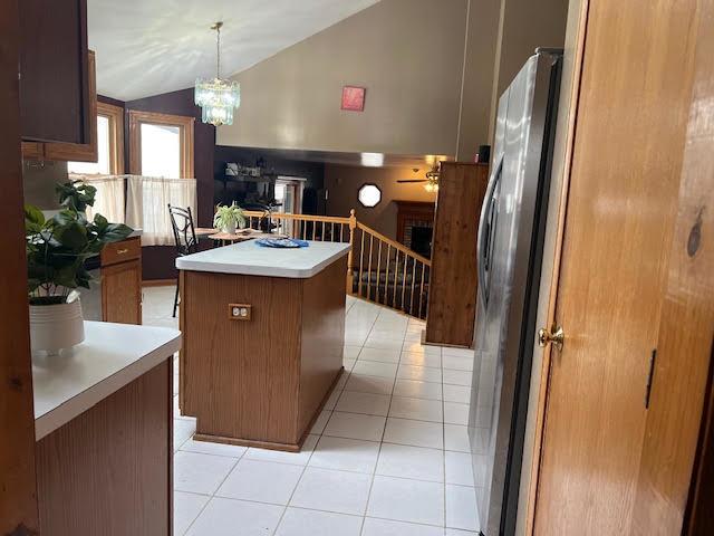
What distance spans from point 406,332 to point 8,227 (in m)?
4.34

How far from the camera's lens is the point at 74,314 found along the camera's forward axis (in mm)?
1102

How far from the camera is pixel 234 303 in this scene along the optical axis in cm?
236

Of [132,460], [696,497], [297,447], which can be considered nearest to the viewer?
[696,497]

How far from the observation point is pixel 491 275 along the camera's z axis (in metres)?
2.06

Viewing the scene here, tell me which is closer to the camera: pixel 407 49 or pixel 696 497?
pixel 696 497

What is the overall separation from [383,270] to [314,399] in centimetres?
706

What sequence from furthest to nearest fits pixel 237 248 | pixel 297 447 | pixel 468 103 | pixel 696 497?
pixel 468 103, pixel 237 248, pixel 297 447, pixel 696 497

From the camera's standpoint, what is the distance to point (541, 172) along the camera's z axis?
1.61m

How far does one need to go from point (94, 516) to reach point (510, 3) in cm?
452

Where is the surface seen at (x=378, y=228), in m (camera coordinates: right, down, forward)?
(0.46, -0.84, 10.64)

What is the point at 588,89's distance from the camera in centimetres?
118

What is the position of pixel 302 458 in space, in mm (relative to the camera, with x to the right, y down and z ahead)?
(-256, 899, 2381)

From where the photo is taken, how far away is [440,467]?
2.38 m

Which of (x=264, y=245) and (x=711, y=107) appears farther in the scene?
(x=264, y=245)

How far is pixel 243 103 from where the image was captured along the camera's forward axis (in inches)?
242

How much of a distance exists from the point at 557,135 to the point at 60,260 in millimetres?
1389

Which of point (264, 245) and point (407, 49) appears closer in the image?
point (264, 245)

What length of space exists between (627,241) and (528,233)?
76cm

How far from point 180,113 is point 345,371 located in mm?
4177

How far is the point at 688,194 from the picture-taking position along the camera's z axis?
1.77 feet

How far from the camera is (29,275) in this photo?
97cm

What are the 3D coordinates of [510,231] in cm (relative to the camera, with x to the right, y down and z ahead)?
(53, -12, 174)
